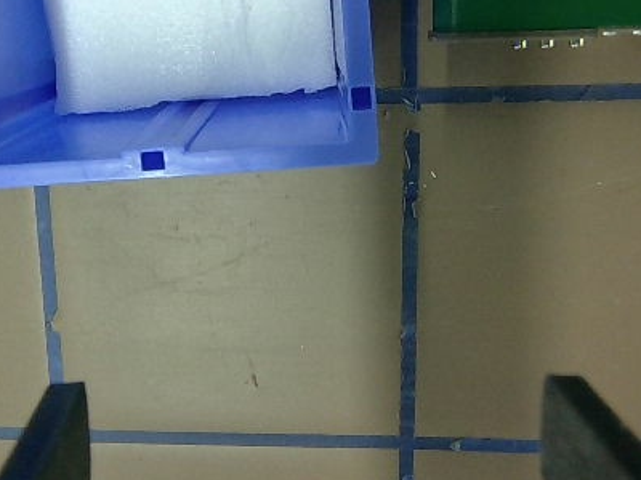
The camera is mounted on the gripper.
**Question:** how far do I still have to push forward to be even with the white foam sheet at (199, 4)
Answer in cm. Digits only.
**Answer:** 27

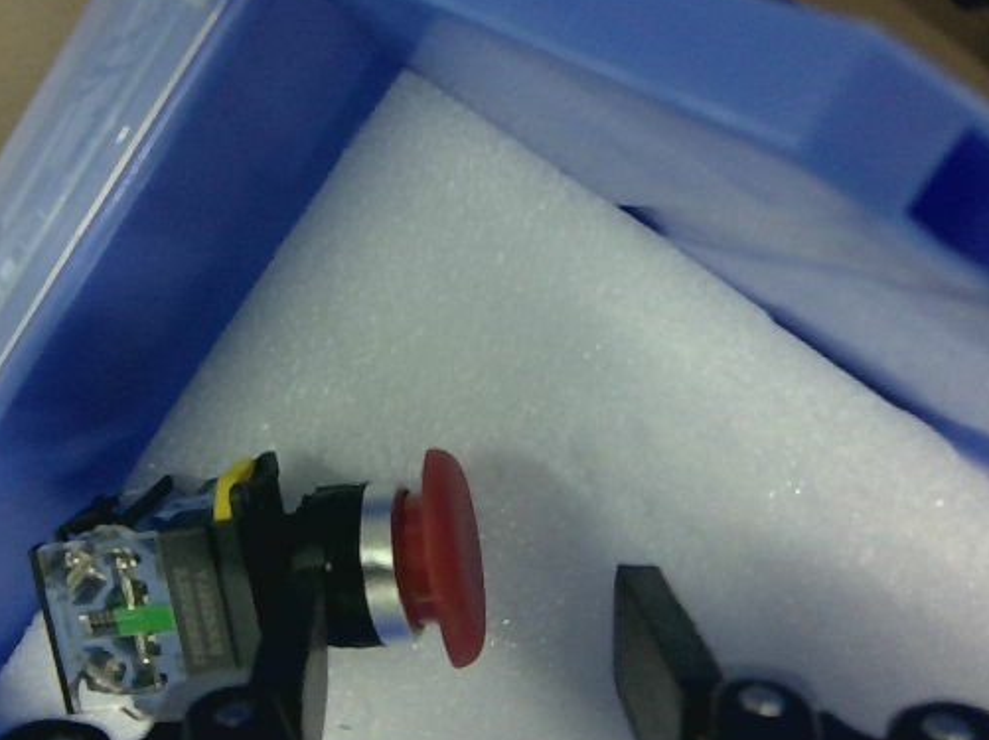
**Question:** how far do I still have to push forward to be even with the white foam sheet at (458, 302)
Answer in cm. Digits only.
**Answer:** 3

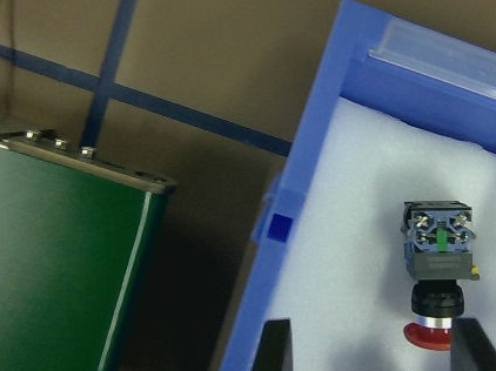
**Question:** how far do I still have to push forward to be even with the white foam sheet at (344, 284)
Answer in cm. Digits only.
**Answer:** 17

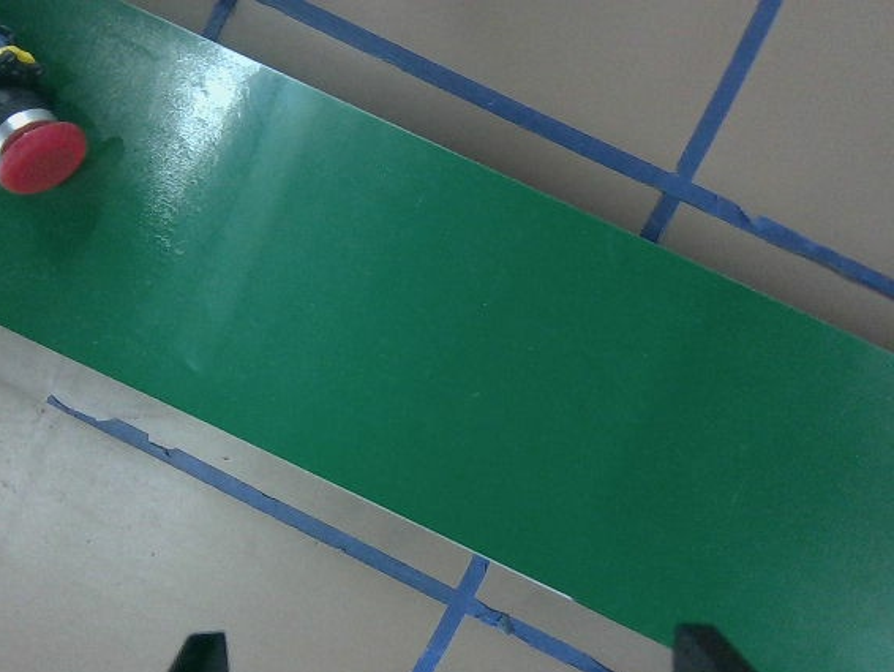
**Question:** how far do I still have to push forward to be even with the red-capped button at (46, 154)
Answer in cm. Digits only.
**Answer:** 15

